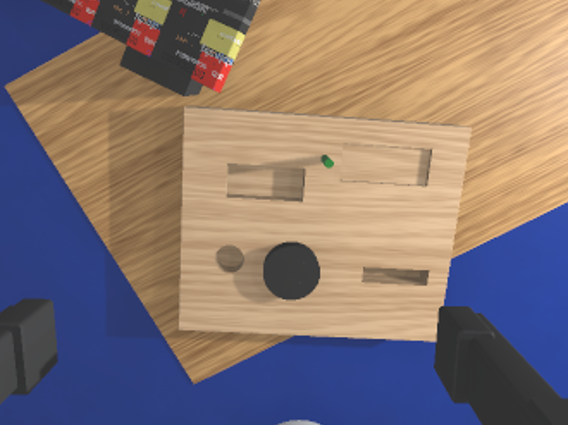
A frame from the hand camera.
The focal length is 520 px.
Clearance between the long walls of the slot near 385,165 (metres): 0.03
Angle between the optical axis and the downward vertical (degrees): 14
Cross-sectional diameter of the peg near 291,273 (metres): 0.04
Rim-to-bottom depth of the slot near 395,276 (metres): 0.02
